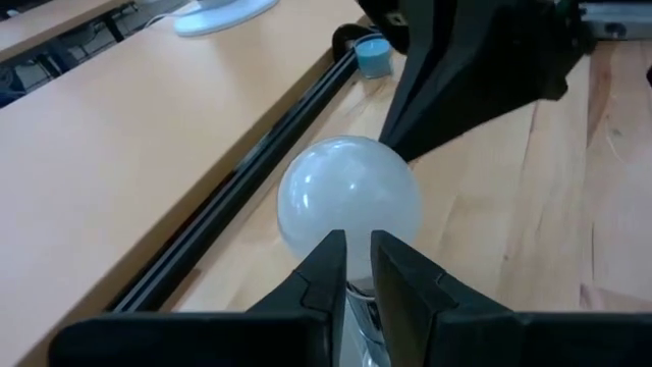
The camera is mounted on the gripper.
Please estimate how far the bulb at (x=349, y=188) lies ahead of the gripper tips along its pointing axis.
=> 1.4 centimeters
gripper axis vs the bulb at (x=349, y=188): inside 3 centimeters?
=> yes
